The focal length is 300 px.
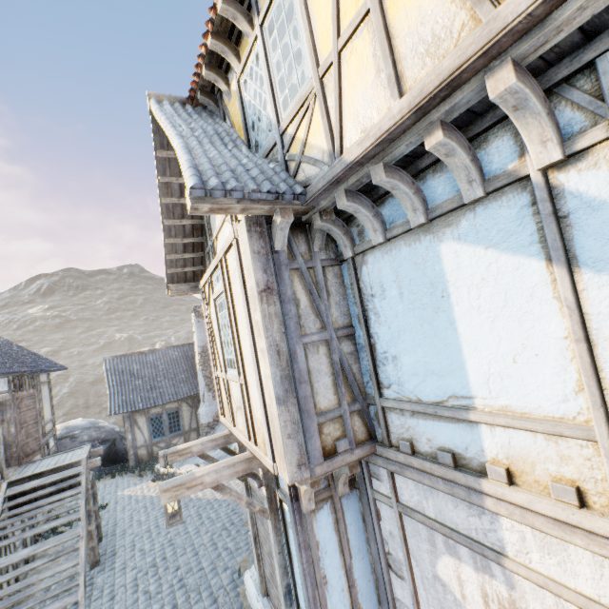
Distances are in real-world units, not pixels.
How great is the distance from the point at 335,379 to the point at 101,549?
11.2 m

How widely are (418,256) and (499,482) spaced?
2028 millimetres

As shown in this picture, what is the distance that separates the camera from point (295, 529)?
3750 millimetres

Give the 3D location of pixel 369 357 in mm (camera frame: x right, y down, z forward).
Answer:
(774, 627, 3615)

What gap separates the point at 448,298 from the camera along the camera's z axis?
272 cm

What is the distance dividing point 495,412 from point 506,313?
32.4 inches

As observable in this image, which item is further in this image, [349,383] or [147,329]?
[147,329]

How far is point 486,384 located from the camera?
2521 mm

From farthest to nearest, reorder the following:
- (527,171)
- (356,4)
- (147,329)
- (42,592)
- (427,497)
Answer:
1. (147,329)
2. (42,592)
3. (427,497)
4. (356,4)
5. (527,171)

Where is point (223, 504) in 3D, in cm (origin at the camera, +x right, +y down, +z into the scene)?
(-290, 715, 1087)

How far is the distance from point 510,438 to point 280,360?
220 centimetres

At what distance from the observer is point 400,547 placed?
3594 millimetres

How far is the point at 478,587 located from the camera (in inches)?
110

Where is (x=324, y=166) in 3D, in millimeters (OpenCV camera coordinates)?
(194, -1369, 3031)

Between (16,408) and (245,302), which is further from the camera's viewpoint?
(16,408)

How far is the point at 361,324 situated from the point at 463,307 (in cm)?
128

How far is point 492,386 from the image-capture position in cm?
248

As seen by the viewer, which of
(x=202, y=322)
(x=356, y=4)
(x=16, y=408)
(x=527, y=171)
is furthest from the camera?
(x=202, y=322)

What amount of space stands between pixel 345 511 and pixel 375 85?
189 inches

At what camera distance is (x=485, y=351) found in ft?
8.20

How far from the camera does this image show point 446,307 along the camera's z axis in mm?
2748

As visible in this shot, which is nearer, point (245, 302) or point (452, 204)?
point (452, 204)

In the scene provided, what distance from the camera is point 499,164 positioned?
2262 mm
